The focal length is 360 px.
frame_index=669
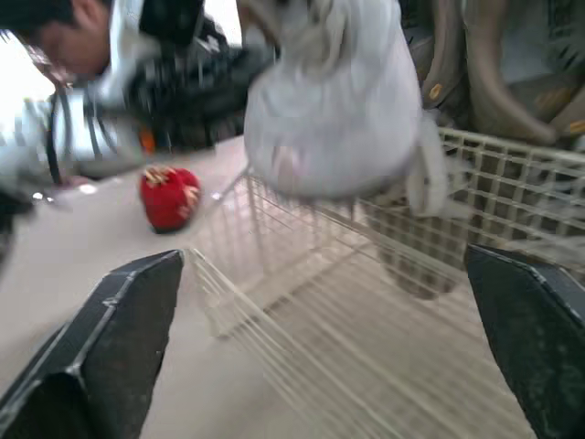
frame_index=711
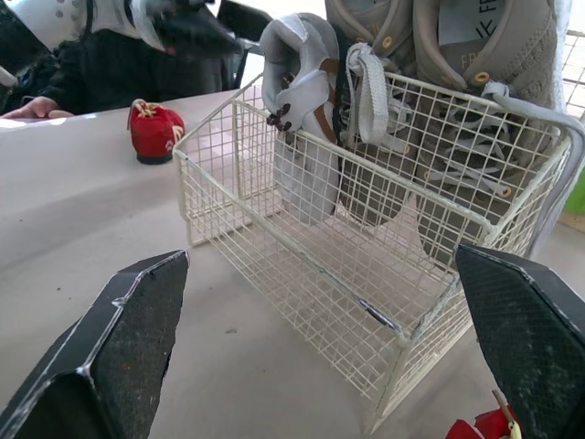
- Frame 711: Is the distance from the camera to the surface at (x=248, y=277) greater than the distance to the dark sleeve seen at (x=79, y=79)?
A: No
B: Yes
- A
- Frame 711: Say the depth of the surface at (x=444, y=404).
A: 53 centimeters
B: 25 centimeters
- B
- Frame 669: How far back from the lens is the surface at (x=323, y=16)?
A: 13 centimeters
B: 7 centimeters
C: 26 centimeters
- A
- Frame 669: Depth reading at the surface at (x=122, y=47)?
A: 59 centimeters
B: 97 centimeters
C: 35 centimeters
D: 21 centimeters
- D
